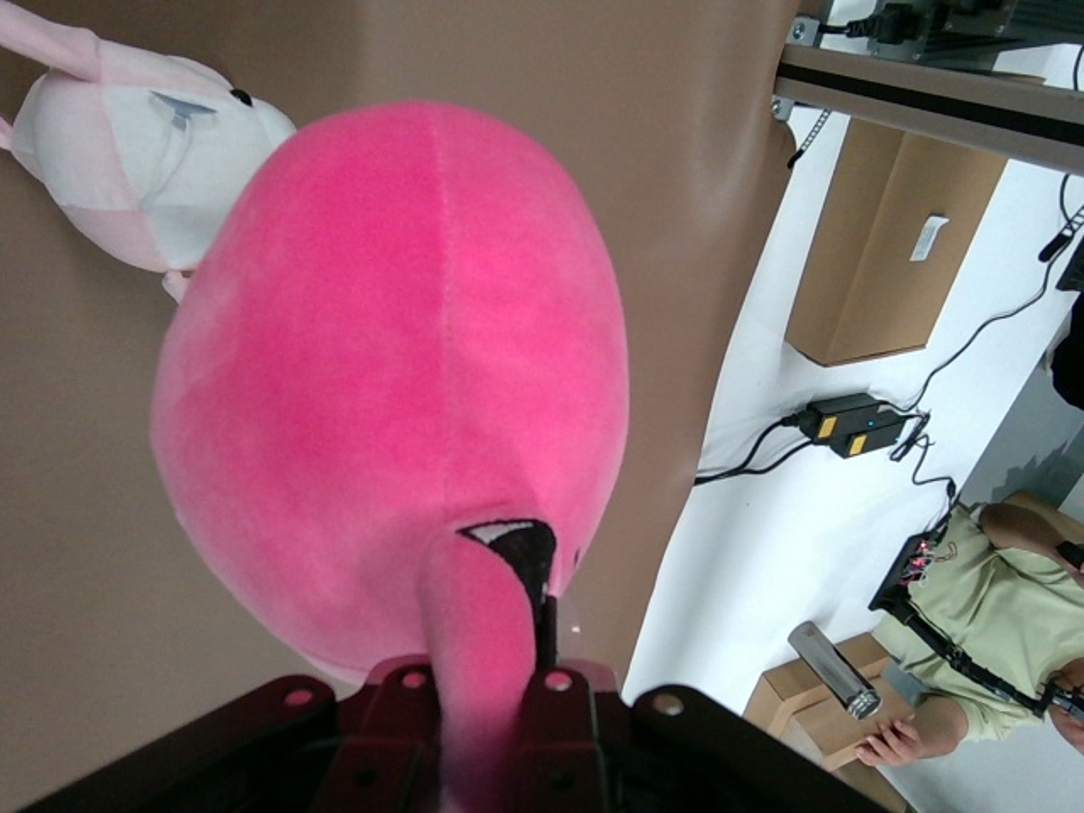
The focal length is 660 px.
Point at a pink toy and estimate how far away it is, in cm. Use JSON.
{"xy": [392, 339], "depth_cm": 14.7}
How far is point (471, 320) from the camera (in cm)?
15.1
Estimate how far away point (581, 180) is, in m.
0.54
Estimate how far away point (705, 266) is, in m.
0.65
